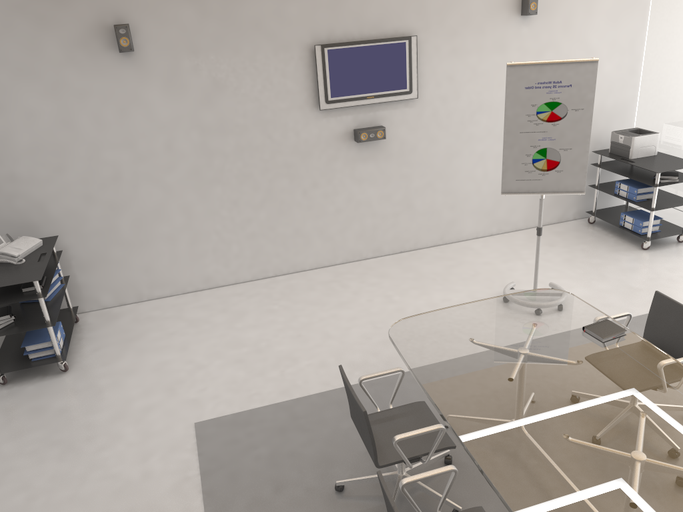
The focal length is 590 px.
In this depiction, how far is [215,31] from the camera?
5.16 m

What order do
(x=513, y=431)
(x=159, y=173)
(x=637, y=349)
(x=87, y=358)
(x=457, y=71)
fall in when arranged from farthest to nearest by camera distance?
(x=457, y=71)
(x=159, y=173)
(x=87, y=358)
(x=637, y=349)
(x=513, y=431)

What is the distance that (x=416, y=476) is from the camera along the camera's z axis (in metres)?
2.67

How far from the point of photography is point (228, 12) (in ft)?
16.8

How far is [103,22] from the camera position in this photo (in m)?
4.89

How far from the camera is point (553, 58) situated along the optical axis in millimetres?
6205

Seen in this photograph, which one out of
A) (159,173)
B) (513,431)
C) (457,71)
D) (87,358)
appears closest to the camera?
(513,431)

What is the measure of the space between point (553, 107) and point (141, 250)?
12.8ft

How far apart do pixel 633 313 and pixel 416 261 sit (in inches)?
84.9

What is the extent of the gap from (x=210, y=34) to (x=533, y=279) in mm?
3756

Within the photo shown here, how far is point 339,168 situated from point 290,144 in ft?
1.85

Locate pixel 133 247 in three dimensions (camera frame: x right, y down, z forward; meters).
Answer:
(-1.99, -0.09, 5.65)

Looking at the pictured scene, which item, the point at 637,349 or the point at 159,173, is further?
the point at 159,173

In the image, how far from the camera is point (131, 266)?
18.8 ft

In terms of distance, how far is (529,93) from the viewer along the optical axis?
4.59m

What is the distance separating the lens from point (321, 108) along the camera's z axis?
5.63 meters

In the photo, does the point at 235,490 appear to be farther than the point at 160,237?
No

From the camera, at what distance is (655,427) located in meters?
2.75

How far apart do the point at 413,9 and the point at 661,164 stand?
2969 millimetres

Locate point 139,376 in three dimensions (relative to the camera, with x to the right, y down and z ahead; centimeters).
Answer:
(-161, 96, 469)

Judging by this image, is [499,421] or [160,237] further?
[160,237]

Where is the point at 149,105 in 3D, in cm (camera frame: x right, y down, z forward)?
(-170, -133, 523)

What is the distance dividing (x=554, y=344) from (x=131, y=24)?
4.16 meters
